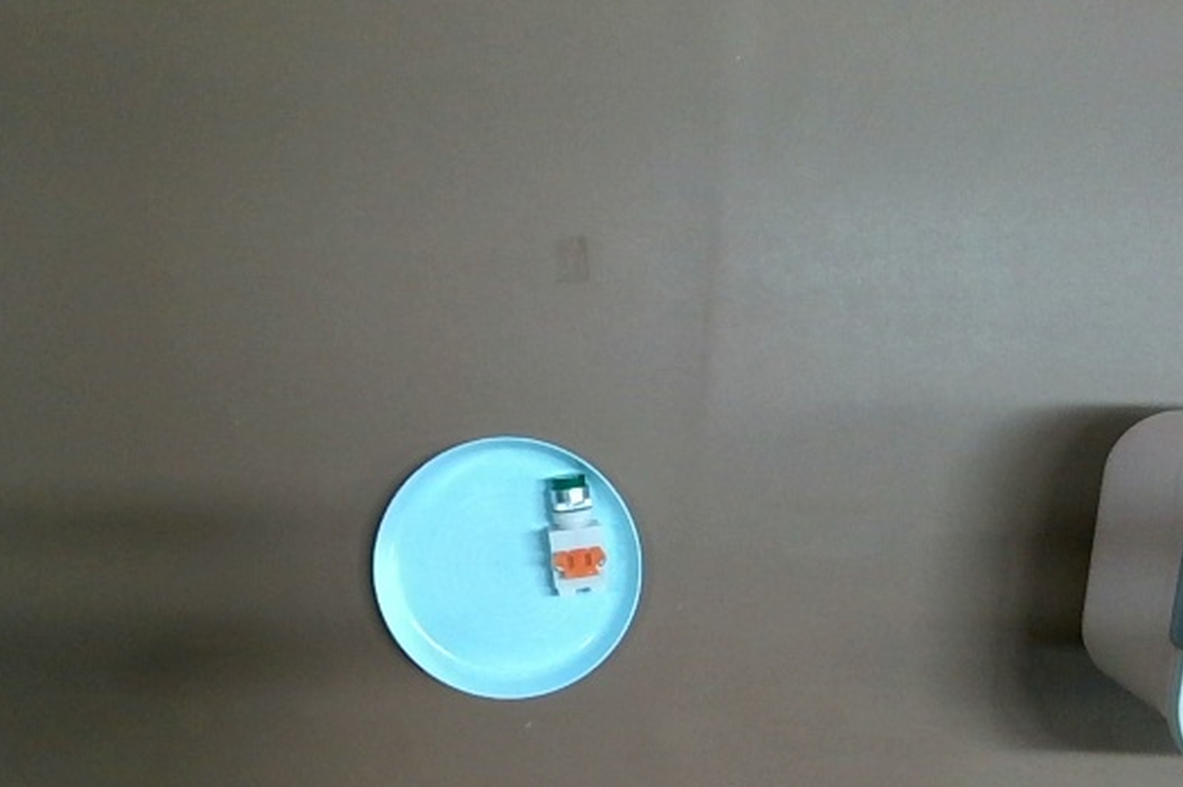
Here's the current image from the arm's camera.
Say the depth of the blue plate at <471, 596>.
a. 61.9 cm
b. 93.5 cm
a. 61.9 cm
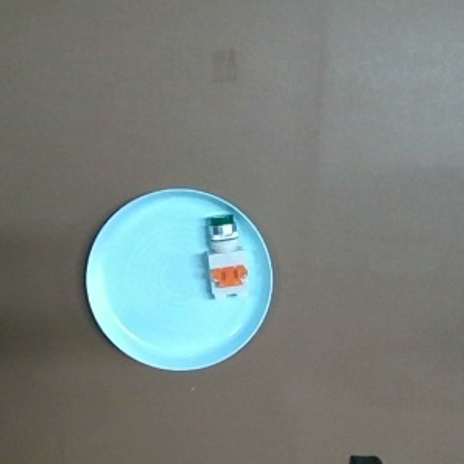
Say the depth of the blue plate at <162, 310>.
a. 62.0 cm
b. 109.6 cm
a. 62.0 cm
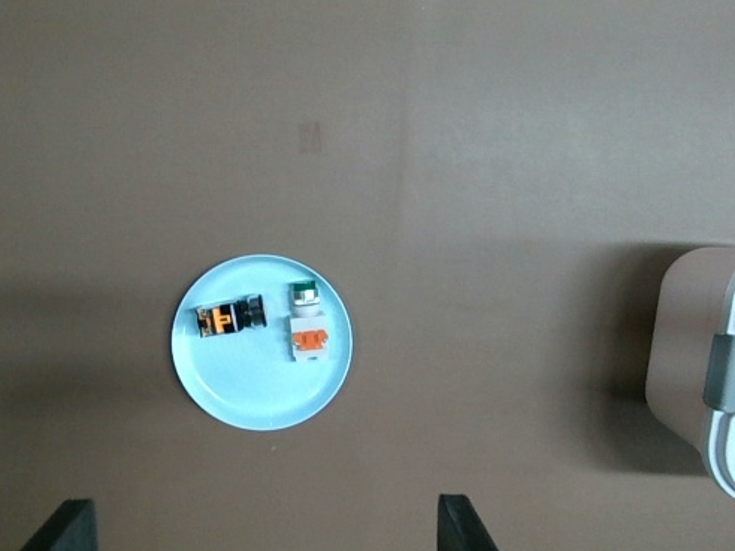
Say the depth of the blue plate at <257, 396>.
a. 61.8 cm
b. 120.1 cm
a. 61.8 cm
